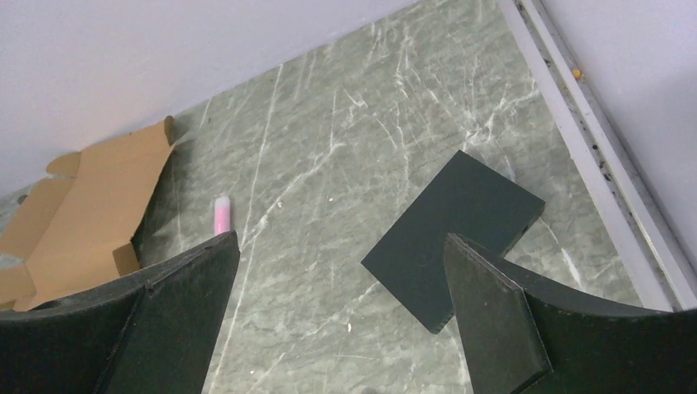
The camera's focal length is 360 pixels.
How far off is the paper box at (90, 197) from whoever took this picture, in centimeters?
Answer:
The distance from the camera to the paper box at (90, 197) is 66.4 centimeters.
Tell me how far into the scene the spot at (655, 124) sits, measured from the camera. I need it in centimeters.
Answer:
The spot at (655, 124) is at a depth of 30.2 centimeters.
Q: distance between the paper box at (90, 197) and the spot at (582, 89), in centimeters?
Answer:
Going straight from the paper box at (90, 197) to the spot at (582, 89) covers 80.7 centimeters.
